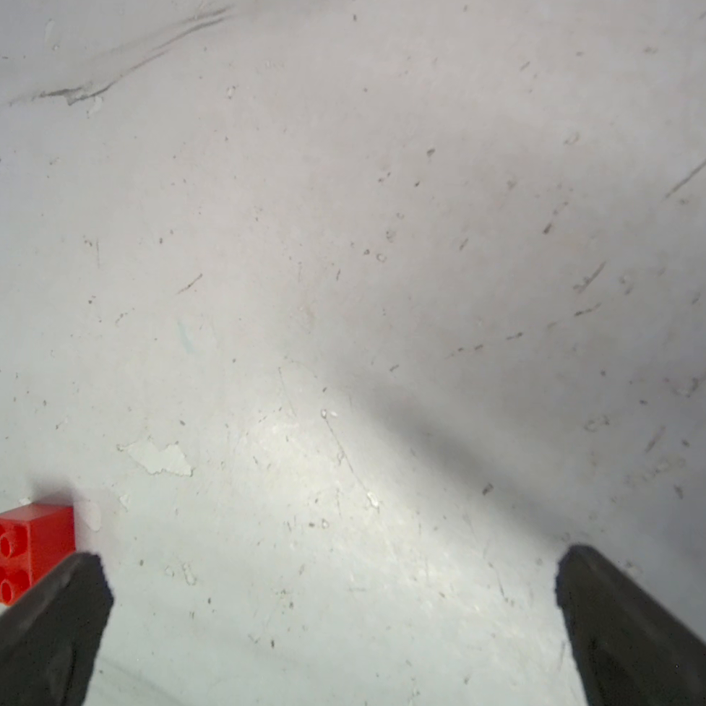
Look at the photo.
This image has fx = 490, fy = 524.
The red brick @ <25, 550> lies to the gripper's left.
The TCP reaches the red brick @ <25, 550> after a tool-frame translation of 121 mm to the left, 83 mm down and 69 mm forward.
